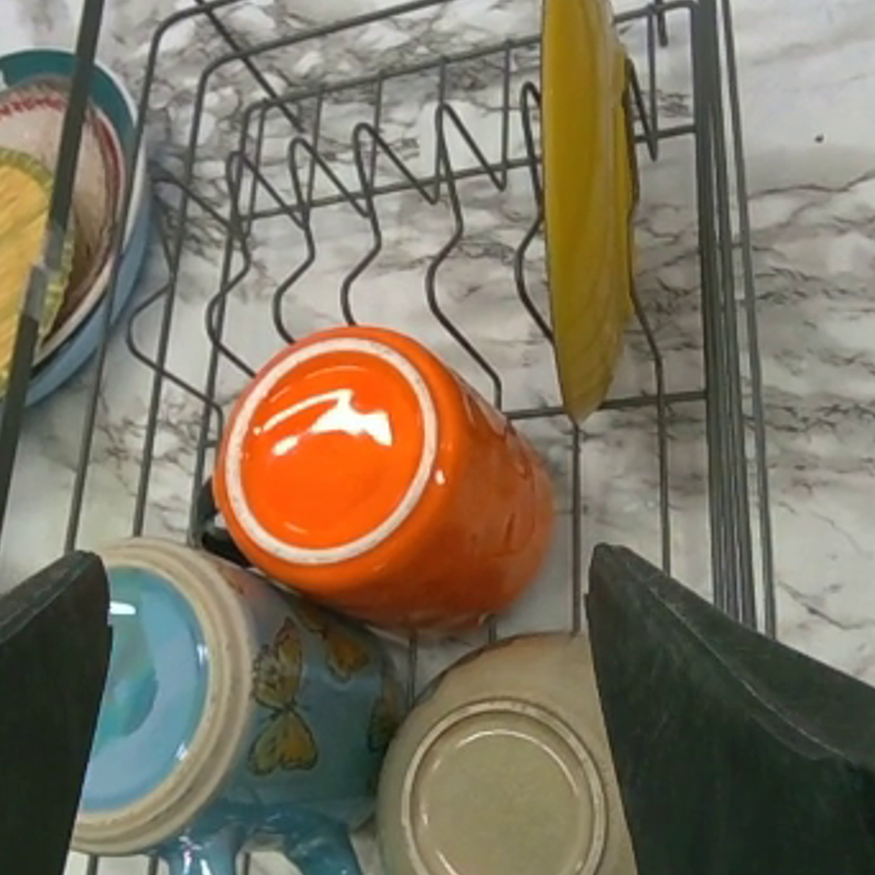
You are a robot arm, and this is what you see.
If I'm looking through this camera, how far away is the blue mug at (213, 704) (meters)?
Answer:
0.252
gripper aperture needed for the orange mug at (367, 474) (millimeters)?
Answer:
77
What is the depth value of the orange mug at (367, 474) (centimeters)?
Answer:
28.8
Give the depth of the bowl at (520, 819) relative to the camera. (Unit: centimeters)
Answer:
26.2
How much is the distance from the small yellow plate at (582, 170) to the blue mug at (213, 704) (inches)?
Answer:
6.6
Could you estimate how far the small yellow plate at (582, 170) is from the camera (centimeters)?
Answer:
26.6
